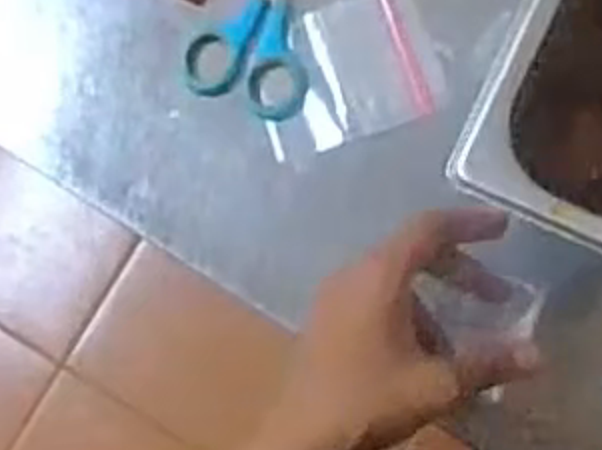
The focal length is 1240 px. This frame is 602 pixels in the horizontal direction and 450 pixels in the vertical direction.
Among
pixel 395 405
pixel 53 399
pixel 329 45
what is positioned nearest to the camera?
pixel 395 405

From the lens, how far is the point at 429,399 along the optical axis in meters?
0.514

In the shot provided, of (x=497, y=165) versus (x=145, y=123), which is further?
(x=145, y=123)

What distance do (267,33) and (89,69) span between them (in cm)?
9.9

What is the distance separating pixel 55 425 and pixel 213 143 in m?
0.948

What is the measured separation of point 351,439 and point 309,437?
0.017 m

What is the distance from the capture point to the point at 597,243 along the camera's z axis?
20.40 inches

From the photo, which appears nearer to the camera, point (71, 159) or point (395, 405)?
point (395, 405)

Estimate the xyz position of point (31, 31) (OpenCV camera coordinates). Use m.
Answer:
(-0.148, -0.107, 0.702)

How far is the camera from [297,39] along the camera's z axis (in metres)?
0.681

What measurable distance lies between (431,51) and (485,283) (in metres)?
0.169

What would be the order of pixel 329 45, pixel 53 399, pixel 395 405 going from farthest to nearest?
pixel 53 399, pixel 329 45, pixel 395 405

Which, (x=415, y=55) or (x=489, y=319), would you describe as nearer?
(x=489, y=319)

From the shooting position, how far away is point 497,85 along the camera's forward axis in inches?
20.95

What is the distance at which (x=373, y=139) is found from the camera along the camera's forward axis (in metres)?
0.672

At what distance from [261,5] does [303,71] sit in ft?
0.142

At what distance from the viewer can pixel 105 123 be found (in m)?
0.686

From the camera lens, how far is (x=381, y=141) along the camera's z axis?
67.2 centimetres

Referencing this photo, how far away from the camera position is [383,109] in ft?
2.205

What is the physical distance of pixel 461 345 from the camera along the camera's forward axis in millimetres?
540

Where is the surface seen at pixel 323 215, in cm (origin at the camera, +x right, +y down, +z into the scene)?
(1.2, -0.5, 67.1)

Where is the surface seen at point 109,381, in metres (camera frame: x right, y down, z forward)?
(-0.235, 0.192, 1.532)
